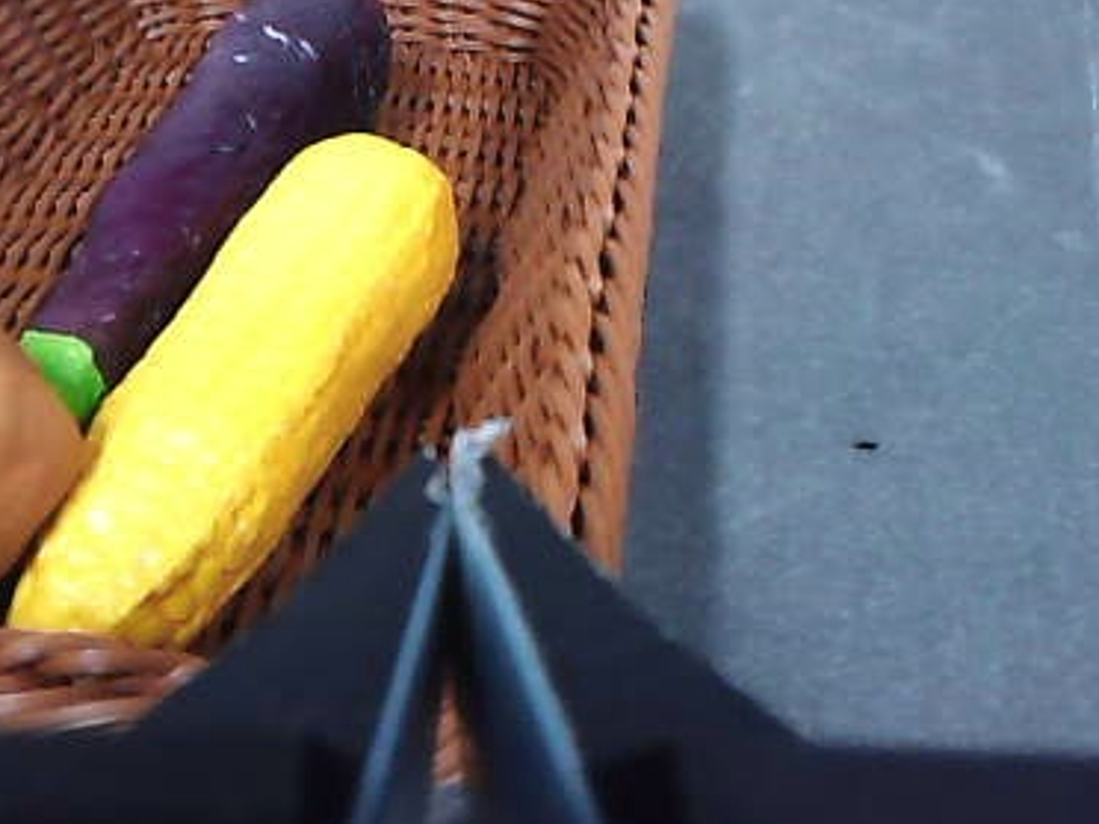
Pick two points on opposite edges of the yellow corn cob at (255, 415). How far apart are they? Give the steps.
Physical size ~ 3.7 cm
Opposite edges: (153, 346), (326, 464)
Size in pixels = sqrt((326 - 153)**2 + (464 - 346)**2) = 209 px
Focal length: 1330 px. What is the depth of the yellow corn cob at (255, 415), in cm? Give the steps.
Distance = focal length * physical size / size in pixels = 1330 * 3.7 / 209 = 23.5 cm
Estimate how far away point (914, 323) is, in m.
0.319
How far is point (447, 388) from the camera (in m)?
0.291
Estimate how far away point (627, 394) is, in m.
0.209
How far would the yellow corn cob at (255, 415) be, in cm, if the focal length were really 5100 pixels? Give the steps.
Distance = focal length * physical size / size in pixels = 5100 * 3.7 / 209 = 90.3 cm
